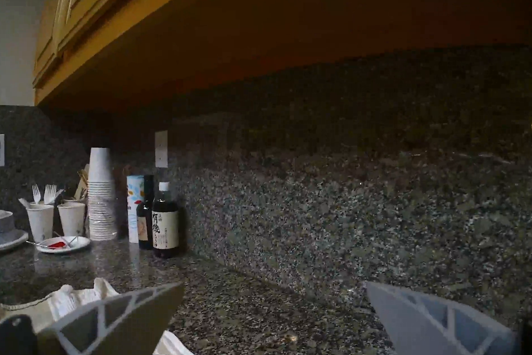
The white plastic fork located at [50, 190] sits 90.0 centimetres from the camera.
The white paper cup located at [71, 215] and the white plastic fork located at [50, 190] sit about 18.0 centimetres from each other.
